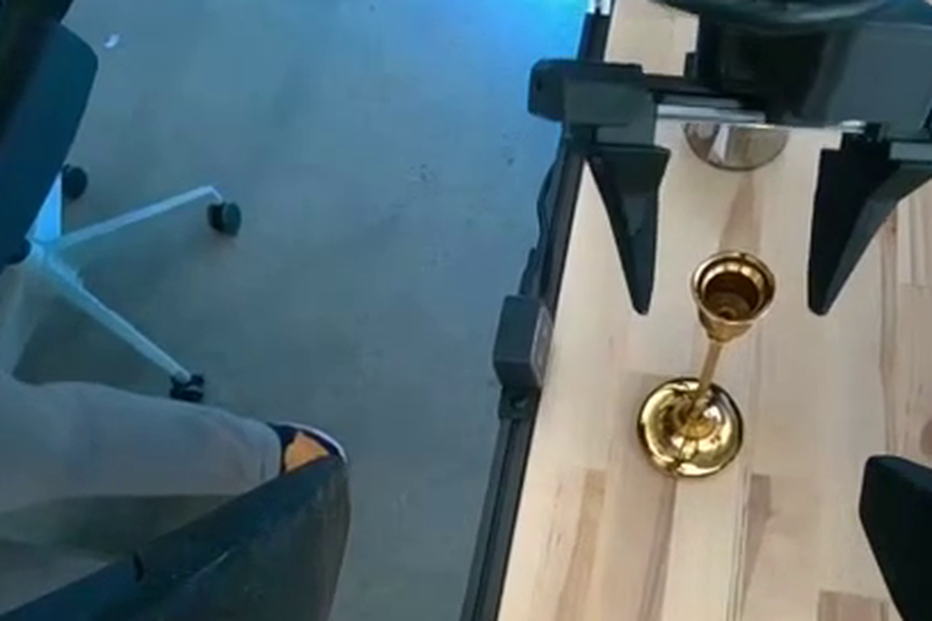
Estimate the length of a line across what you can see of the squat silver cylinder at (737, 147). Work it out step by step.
Actual size ≈ 6.6 cm
Edges: (691, 147), (782, 147)
Apparent size = 782 − 691 = 91 px
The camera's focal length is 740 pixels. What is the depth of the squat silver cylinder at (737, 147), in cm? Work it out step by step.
Depth = focal length × actual size / apparent size = 740 × 6.6 / 91 = 53.7 cm
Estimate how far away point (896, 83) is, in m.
0.23
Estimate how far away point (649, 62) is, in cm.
60.2
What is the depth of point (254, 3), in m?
1.88
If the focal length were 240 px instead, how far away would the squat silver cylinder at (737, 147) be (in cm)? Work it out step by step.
Depth = focal length × actual size / apparent size = 240 × 6.6 / 91 = 17.4 cm
